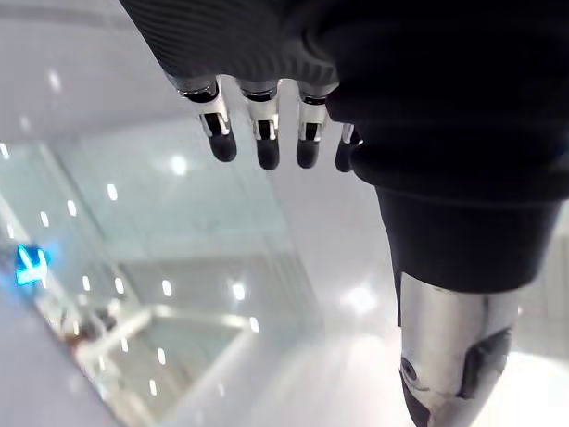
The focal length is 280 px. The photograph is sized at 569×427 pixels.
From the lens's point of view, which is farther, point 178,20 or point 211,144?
point 211,144

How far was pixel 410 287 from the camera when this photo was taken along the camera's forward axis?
0.06 metres

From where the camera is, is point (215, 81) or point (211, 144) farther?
point (211, 144)

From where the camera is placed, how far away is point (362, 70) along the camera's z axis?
55mm

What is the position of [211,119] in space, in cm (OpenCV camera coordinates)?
(-3.6, -4.7, 14.3)

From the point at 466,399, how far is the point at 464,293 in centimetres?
2.9

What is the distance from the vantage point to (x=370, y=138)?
5.8 cm

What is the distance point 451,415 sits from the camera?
2.60 inches

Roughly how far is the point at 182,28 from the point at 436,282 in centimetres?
7.7

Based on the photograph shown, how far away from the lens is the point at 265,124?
0.15 m

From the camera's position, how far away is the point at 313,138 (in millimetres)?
164

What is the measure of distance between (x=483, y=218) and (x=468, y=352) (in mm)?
30

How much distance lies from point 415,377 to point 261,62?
9.2 centimetres

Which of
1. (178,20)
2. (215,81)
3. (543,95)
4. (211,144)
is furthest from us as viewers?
(211,144)

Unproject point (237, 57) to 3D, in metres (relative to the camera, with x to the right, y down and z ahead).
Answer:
(-0.012, -0.041, 0.075)

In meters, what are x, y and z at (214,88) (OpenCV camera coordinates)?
(-0.029, -0.053, 0.121)

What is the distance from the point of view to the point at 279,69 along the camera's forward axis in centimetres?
8.1

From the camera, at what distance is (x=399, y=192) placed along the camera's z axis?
53 millimetres

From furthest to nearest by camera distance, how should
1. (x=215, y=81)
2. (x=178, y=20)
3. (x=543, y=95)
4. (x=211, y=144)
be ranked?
(x=211, y=144)
(x=215, y=81)
(x=178, y=20)
(x=543, y=95)

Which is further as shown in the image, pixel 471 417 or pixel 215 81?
pixel 215 81

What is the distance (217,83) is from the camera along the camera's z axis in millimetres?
118

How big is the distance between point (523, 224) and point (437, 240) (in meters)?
0.01

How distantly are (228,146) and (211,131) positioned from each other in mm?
13
